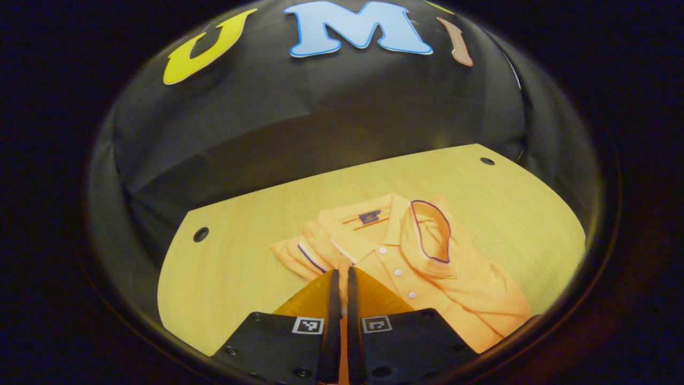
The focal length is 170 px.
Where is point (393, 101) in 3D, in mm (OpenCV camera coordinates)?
(143, -297, 386)

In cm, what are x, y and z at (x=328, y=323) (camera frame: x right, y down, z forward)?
(-0.7, 7.5, 6.5)

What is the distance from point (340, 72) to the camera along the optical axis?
31.2 centimetres

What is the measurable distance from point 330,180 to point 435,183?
265mm

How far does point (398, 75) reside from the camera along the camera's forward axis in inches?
13.09

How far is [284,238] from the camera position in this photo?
0.969 ft

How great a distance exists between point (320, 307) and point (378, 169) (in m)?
0.418

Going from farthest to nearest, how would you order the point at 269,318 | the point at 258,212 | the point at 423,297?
the point at 258,212 > the point at 423,297 > the point at 269,318

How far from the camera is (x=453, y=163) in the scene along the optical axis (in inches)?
16.83

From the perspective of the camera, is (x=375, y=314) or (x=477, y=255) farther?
(x=477, y=255)

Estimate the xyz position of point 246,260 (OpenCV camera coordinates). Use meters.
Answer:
(-0.173, 0.132, 0.256)

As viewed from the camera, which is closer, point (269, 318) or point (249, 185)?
point (269, 318)

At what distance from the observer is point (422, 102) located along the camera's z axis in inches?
15.62

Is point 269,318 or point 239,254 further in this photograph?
point 239,254

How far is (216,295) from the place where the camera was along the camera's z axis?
0.185 meters

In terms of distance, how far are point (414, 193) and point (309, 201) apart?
23.6cm

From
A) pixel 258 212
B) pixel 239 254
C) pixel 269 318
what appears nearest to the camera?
pixel 269 318

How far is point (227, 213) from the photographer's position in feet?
1.251

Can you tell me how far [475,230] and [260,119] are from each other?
54.4cm

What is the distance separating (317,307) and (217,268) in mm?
290

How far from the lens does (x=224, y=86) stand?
270 mm

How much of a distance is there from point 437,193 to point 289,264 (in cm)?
33.0

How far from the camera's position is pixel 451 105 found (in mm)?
410
